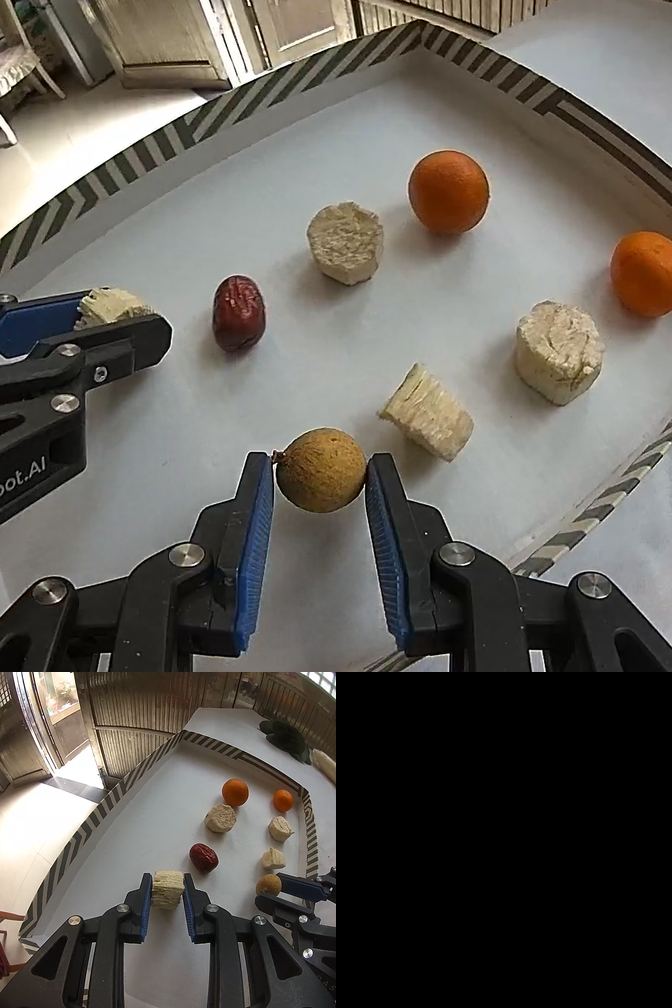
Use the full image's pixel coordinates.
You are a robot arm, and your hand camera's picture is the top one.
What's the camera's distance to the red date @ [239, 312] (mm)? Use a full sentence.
Relative to the camera, the red date @ [239, 312] sits at a depth of 154 mm.

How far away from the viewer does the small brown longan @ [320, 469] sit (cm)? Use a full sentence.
The z-distance from the camera to the small brown longan @ [320, 469] is 11.0 cm.

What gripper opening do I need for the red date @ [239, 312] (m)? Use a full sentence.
To fit around the red date @ [239, 312], the fingers should spread 0.019 m.

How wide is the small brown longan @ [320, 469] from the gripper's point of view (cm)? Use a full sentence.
The small brown longan @ [320, 469] has a width of 2.3 cm.

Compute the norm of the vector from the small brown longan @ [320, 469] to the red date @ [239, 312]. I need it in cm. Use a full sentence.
As the crow flies, the small brown longan @ [320, 469] to the red date @ [239, 312] is 6.6 cm.

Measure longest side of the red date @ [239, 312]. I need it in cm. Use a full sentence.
The estimate for the length of the red date @ [239, 312] is 2.8 cm.

